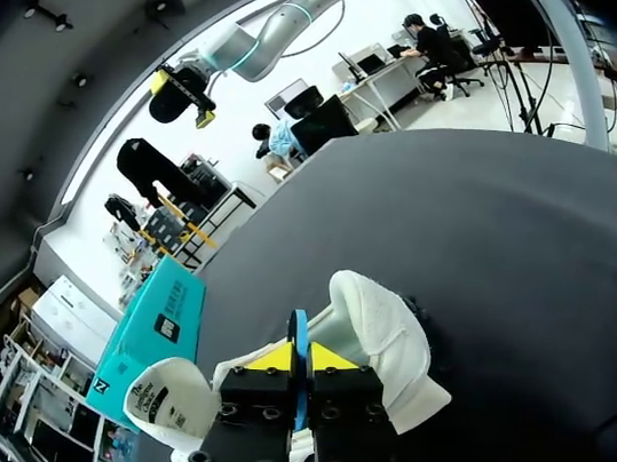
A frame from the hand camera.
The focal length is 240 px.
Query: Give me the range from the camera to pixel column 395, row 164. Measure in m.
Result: Around 0.430 m.
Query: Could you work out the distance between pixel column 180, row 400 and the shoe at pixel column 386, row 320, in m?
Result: Around 0.144 m.
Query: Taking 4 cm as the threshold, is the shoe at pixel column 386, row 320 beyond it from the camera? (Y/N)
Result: Y.
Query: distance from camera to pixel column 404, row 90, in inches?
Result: Around 127.2 in.
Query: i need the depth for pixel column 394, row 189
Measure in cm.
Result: Around 37.1 cm.
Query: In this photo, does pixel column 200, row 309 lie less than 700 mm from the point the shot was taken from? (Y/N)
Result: Y.
